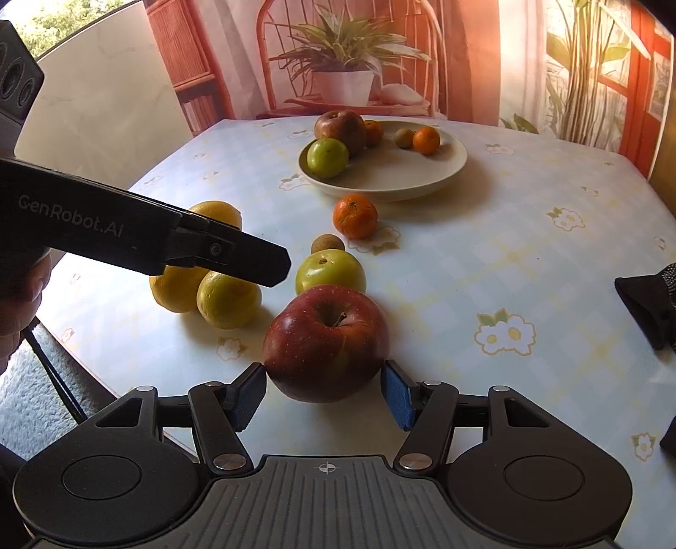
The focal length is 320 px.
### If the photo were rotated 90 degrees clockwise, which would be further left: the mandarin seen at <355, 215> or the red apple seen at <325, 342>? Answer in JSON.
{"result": "the red apple"}

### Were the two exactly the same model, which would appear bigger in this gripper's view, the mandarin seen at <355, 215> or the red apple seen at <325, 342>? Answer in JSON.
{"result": "the red apple"}

